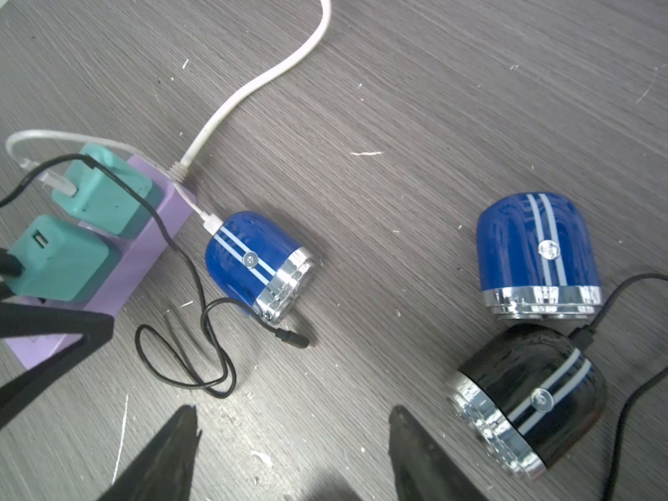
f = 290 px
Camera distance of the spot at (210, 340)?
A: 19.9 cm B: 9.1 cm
A
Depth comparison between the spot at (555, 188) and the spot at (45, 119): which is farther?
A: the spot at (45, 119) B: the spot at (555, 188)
A
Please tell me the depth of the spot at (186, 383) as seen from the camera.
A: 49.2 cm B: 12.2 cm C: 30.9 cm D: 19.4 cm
D
